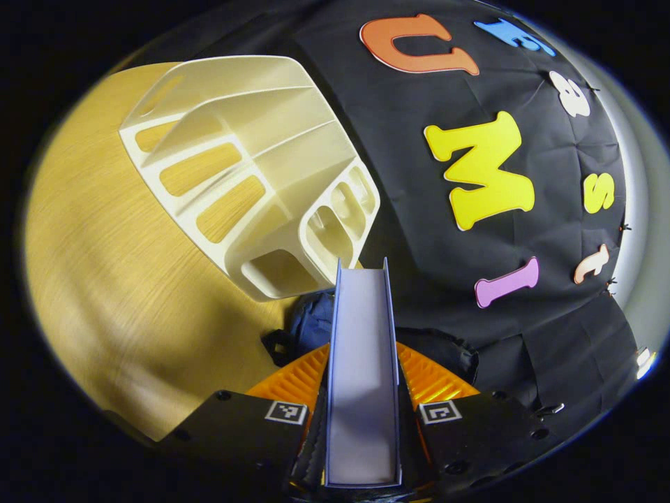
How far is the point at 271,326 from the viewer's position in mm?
303

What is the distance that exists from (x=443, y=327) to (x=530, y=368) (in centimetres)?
53.1

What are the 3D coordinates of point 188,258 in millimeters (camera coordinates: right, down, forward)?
(-182, 9, 228)

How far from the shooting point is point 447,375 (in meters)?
0.082

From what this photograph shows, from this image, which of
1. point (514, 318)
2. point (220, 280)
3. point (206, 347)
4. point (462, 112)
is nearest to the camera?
point (206, 347)

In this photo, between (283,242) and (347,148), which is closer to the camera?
(283,242)

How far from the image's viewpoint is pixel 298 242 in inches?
8.43

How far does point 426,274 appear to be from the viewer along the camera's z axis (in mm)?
668

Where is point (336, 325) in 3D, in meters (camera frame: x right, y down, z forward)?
(0.000, 0.051, 0.126)

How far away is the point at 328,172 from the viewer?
1.165ft

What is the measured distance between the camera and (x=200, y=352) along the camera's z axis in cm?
19.3

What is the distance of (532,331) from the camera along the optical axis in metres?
0.532

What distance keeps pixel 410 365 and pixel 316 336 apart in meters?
0.256

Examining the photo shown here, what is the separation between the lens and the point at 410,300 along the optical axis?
752mm

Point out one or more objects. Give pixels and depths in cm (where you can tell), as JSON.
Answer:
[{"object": "pale blue book", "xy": [362, 411], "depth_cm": 7.8}, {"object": "dark blue schoolbag", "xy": [311, 323], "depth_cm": 32.9}, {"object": "cream bookshelf", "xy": [248, 168], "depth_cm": 35.8}, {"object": "wooden table", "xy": [102, 293]}]

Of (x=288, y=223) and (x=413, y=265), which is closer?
(x=288, y=223)

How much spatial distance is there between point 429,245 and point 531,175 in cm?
43.0

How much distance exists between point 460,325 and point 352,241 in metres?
0.625
